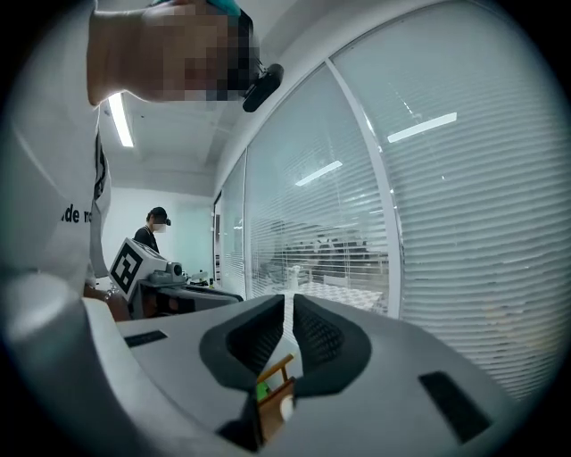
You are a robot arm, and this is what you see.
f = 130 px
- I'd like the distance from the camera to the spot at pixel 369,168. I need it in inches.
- ~15.6 inches
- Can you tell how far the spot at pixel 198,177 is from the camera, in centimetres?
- ~248.4 centimetres
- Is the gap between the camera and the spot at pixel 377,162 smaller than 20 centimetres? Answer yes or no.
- No
